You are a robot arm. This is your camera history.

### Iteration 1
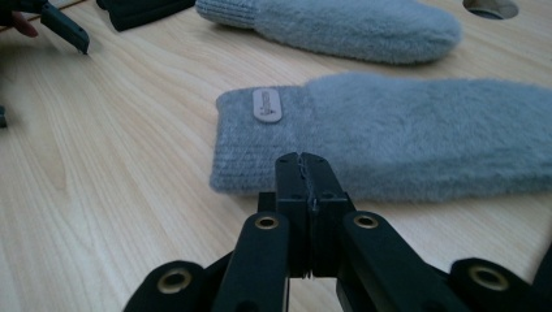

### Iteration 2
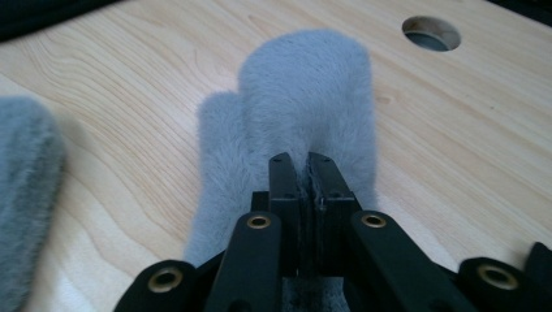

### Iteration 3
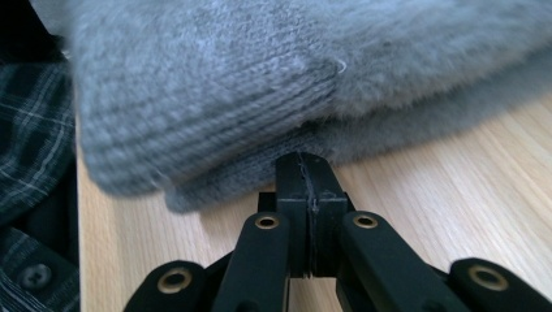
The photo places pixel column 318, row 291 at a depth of 3.7 inches.
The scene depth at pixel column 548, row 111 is 4.8 inches.
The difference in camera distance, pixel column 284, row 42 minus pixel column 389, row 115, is -1.4 inches.
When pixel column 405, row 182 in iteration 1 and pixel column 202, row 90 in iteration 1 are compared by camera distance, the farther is pixel column 202, row 90 in iteration 1.
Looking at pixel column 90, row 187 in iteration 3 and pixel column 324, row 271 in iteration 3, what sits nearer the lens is pixel column 324, row 271 in iteration 3.
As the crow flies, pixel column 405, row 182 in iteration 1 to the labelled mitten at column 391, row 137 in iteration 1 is 1.0 inches.
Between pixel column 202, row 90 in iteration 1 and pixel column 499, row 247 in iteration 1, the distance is 8.7 inches.
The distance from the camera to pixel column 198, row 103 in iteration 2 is 7.6 inches.
